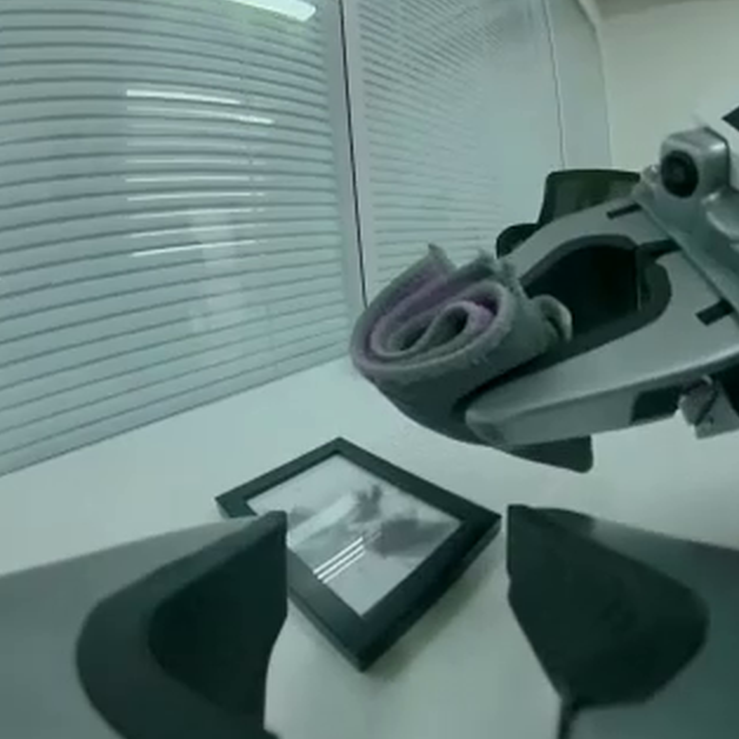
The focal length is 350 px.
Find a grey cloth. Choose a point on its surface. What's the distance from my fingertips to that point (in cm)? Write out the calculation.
Where the fingertips would meet: at (416, 492), depth ≈ 11.0 cm
Grey cloth: at (445, 328), depth ≈ 11.0 cm
Forward = object depth - fingertip depth = 11.0 - 11.0 = 0.0 cm
Right of the fingertips ≈ 0.9 cm
Down from the fingertips ≈ -5.4 cm
Straight-line distance = √(forward² + right² + down²) = √(0.0² + 0.9² + (-5.4)²) = 5.5 cm
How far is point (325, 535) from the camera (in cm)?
18.6
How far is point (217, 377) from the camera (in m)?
0.444
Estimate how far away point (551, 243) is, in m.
0.148
